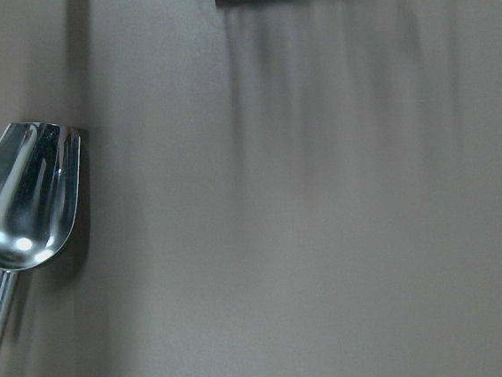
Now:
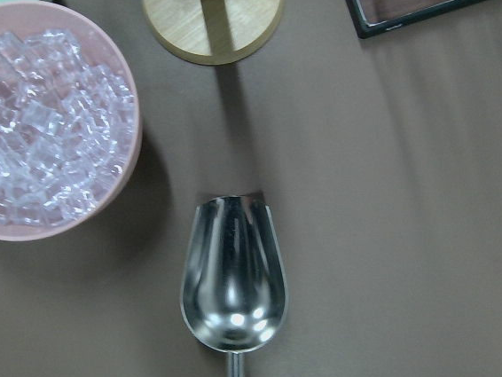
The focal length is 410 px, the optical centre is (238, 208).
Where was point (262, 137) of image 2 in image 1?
[97, 71]
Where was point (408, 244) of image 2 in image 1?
[219, 202]
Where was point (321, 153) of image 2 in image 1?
[152, 99]
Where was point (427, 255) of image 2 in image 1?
[235, 216]
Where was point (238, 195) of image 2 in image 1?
[58, 123]
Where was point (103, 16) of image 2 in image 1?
out of view
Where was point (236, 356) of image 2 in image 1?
[6, 274]
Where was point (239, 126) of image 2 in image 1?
[76, 56]
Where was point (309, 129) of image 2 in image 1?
[145, 73]
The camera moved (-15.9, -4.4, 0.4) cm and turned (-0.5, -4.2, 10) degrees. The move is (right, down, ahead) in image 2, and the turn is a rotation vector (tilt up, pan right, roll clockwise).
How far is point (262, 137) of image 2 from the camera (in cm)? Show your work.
Same point in image 1: (97, 71)
Lens distortion: small
Without the rotation = (97, 71) rotated by (0.5, 4.2, -10) degrees = (108, 94)
Parallax in x = 108 - 262 = -154 px
Pixels from centre = 108 - 238 = -130 px
Depth = (focal length * move right - pixels from centre * move ahead) / parallax = (410 * (-15.9) - (-130) * 0.4) / (-154) = (-6519 - (-52)) / (-154) = -6467 / (-154) = 42.0 cm
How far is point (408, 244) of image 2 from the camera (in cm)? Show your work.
Same point in image 1: (219, 202)
Lens distortion: small
Without the rotation = (219, 202) rotated by (0.5, 4.2, -10) degrees = (248, 199)
Parallax in x = 248 - 408 = -160 px
Pixels from centre = 248 - 238 = 10 px
Depth = (focal length * move right - pixels from centre * move ahead) / parallax = (410 * (-15.9) - 10 * 0.4) / (-160) = (-6519 - 4) / (-160) = -6523 / (-160) = 40.8 cm
